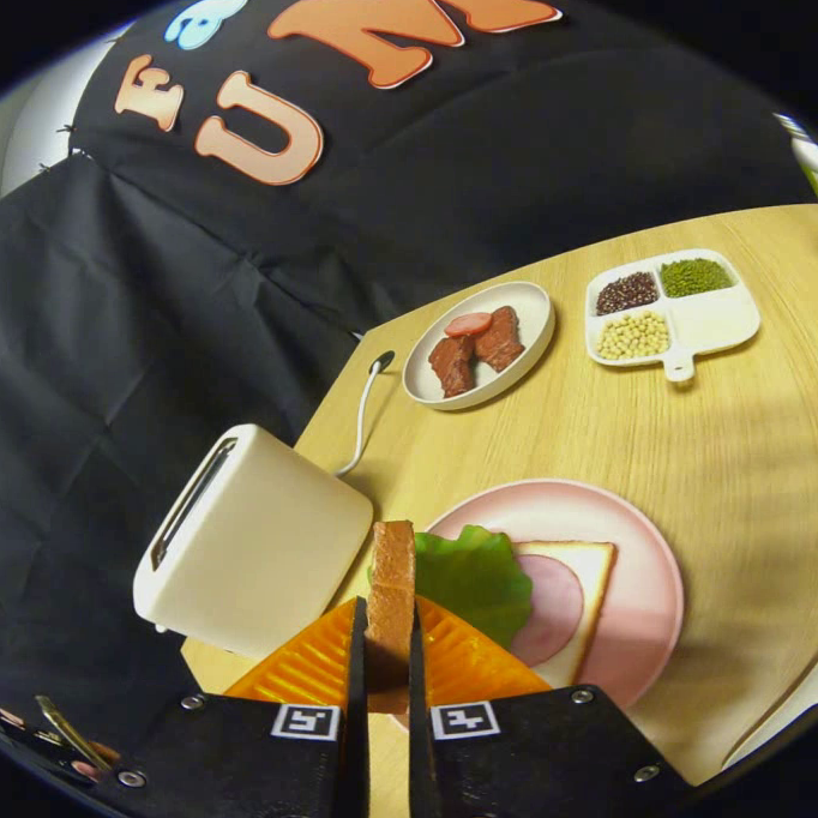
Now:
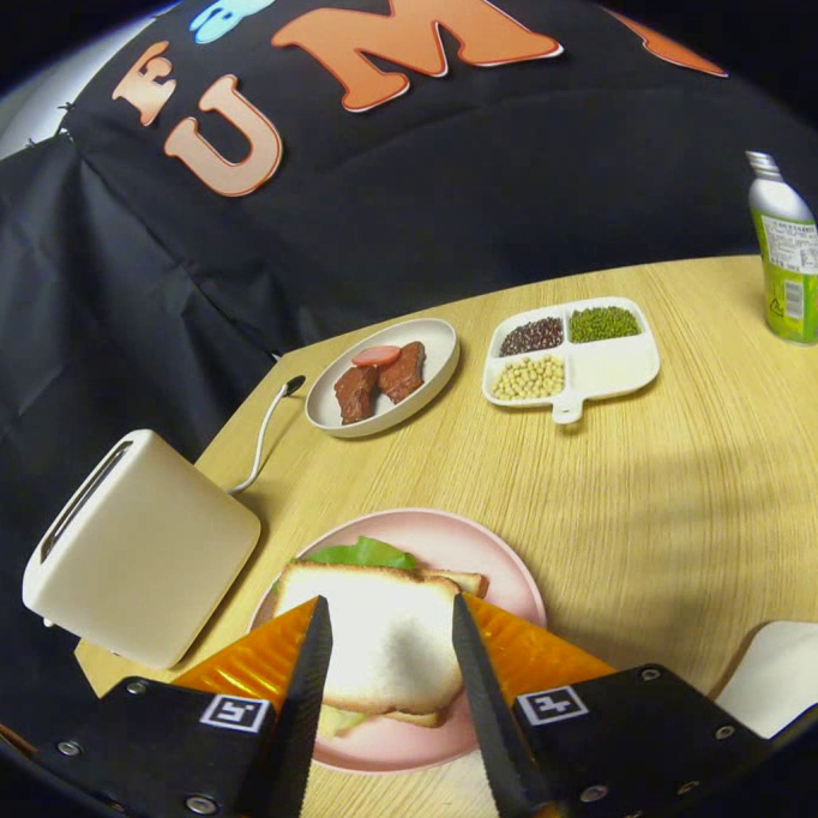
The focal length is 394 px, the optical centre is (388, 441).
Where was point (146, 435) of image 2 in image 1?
[251, 430]
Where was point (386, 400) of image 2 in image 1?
[487, 368]
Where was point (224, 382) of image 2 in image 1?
[308, 366]
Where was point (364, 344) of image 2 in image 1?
[452, 314]
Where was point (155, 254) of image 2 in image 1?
[215, 252]
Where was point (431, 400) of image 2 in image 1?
[534, 364]
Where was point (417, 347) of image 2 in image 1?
[509, 311]
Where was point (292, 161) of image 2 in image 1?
[335, 143]
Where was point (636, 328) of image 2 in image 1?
[728, 279]
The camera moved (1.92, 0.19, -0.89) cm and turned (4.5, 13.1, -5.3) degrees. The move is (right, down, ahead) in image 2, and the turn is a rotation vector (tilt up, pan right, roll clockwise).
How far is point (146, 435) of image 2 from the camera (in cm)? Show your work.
In image 1: (251, 430)
Lens distortion: too large to triangulate
Estimated depth: about 27.9 cm
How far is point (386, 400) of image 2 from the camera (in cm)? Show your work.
In image 1: (487, 368)
Lens distortion: too large to triangulate
Estimated depth: about 43.4 cm
